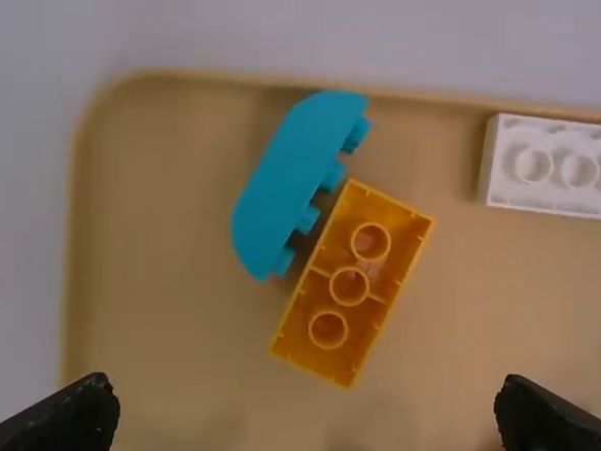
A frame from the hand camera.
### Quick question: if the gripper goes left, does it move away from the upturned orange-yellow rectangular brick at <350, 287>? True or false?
True

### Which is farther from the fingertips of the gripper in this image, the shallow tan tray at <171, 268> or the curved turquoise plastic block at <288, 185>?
shallow tan tray

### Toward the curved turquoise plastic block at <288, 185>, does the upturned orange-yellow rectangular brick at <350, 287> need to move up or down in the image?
up

